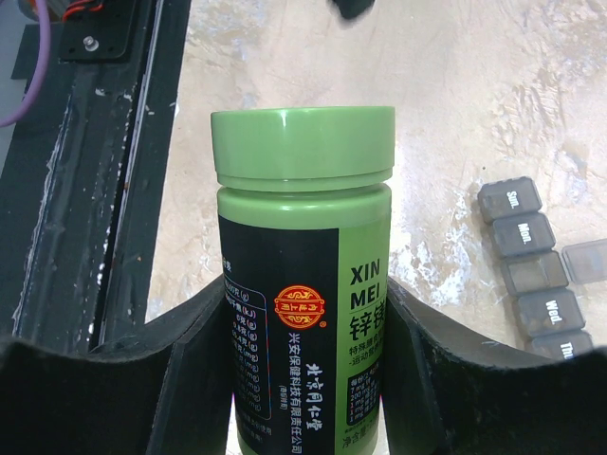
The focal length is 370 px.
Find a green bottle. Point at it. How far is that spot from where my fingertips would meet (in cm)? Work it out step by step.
Where the fingertips would meet: at (307, 278), depth ≈ 14.9 cm
Green bottle: at (304, 196), depth ≈ 8.6 cm
Ahead = object depth − fingertip depth = 8.6 − 14.9 = -6.3 cm
Right of the fingertips ≈ 0.0 cm
Down from the fingertips ≈ -2.6 cm
Total distance = √(ahead² + right² + down²) = √((-6.3)² + 0.0² + (-2.6)²) = 6.8 cm
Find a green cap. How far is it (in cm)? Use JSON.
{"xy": [319, 149], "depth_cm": 8.2}
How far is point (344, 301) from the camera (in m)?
0.094
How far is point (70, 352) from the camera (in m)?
0.289
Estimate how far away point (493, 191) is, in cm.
27.8
